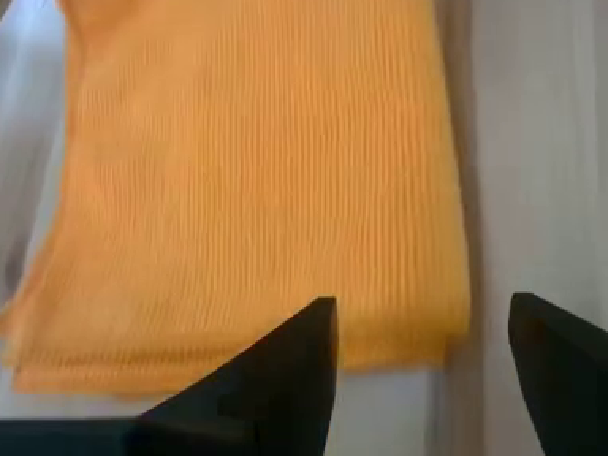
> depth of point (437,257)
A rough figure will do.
14 cm
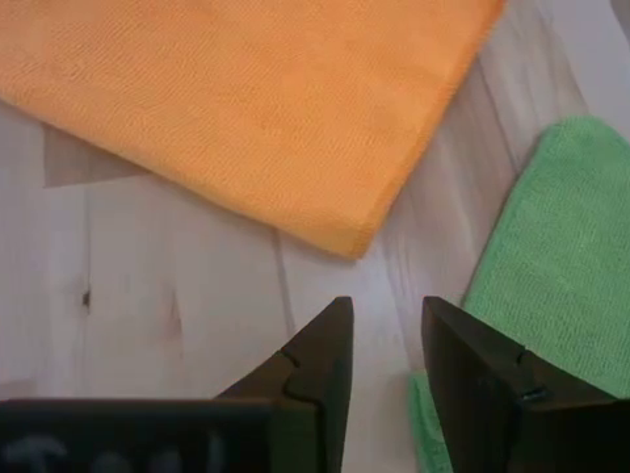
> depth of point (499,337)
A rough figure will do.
8 cm
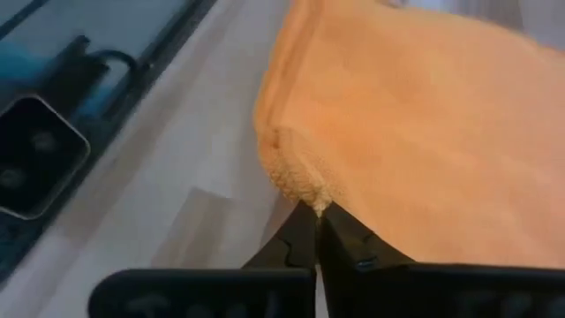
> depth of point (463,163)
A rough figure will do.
16 cm
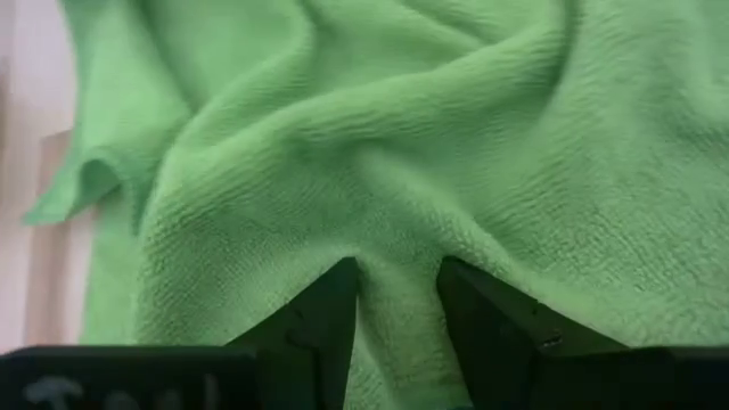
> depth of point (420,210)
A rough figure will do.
10 cm
